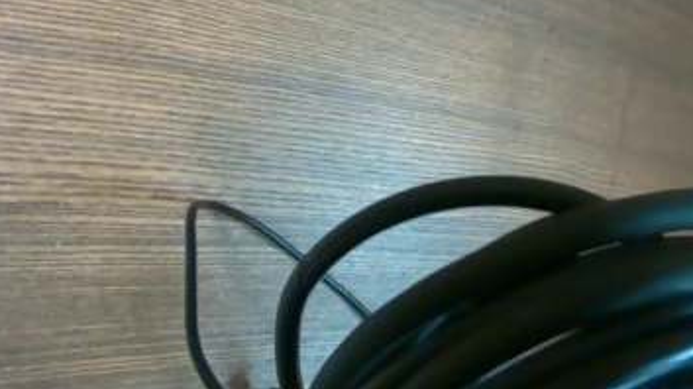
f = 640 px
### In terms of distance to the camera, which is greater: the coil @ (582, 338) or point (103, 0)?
point (103, 0)

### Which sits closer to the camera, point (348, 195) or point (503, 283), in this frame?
point (503, 283)

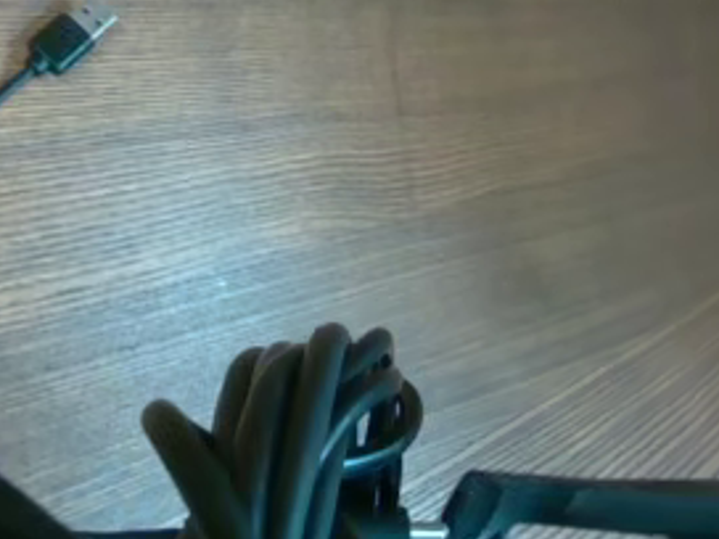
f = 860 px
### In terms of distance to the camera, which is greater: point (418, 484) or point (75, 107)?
point (418, 484)

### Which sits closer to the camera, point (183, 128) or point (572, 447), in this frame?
point (183, 128)

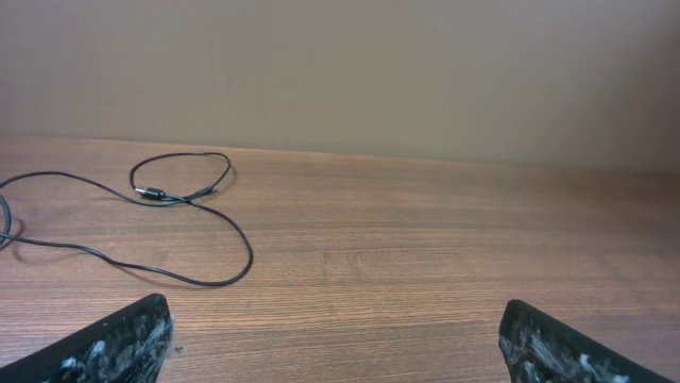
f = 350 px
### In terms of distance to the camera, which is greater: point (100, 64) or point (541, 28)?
point (541, 28)

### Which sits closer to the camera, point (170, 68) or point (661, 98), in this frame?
point (170, 68)

